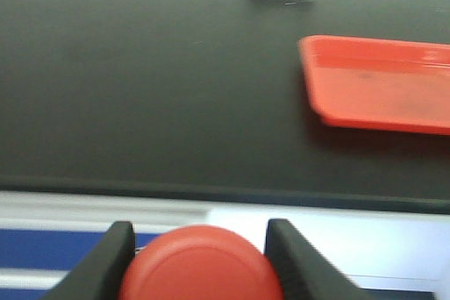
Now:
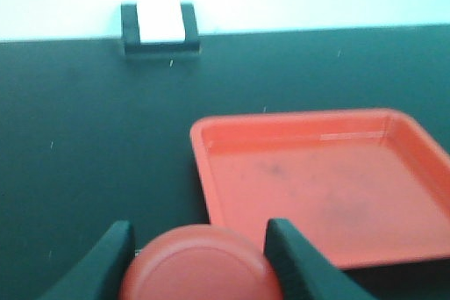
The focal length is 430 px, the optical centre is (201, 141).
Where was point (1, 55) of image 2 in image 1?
out of view
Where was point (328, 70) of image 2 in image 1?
[431, 22]
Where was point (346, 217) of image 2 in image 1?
[417, 110]
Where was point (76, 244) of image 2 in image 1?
[215, 95]
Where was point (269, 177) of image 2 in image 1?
[360, 81]
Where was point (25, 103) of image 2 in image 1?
[180, 17]
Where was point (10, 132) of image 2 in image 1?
[171, 32]
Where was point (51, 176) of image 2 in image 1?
[198, 59]
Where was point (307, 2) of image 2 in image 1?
out of view
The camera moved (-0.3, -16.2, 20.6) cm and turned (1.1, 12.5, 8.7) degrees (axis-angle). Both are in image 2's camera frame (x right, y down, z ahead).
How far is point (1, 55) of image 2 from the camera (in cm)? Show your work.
Match in image 1: out of view, so can't triangulate
Depth by eye ≈ 80.4 cm
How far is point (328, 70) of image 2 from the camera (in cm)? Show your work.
Match in image 1: (431, 22)
Lens distortion: small
Corrected for the turn = (431, 22) rotated by (-1.1, -12.5, -8.7) degrees = (303, 16)
Parallax in y = 16 − 70 = -54 px
Pixels from centre = 16 − 141 = -125 px
Depth = (focal length × move down − pixels from centre × move ahead) ÷ parallax = (430 × (-16.2) − (-125) × 20.6) ÷ (-54) = (-6966 − (-2575)) ÷ (-54) = -4391 ÷ (-54) = 81.3 cm
